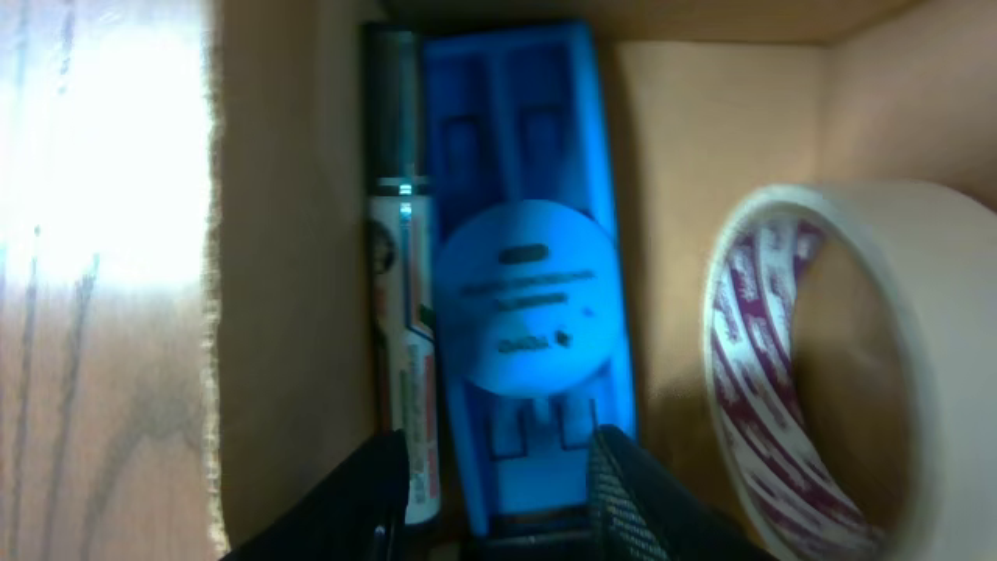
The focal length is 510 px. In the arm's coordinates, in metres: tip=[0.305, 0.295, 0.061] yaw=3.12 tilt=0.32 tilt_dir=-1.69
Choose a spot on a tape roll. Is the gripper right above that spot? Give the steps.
Tape roll: at (915, 231)
Spot straight below the gripper: (489, 387)
Offset right in the image ≈ 0.073 m
Offset up in the image ≈ 0.045 m
Image right, in the arm's axes = (cos(yaw), sin(yaw)) = (cos(3.12), sin(3.12)) = (-1.000, 0.022)
Image up, in the arm's axes = (-sin(yaw), cos(yaw)) = (-0.022, -1.000)
Move = offset right × image right + offset up × image up = 0.073 × (-1.000, 0.022) + 0.045 × (-0.022, -1.000) = (-0.074, -0.043) m
Target = tip + move = (0.305, 0.295) + (-0.074, -0.043) = (0.231, 0.252) m
Length of the move = √((-0.074)² + (-0.043)²) = 0.086 m
Lined up (within 0.02 m)? 0.086 ≥ 0.02, so no
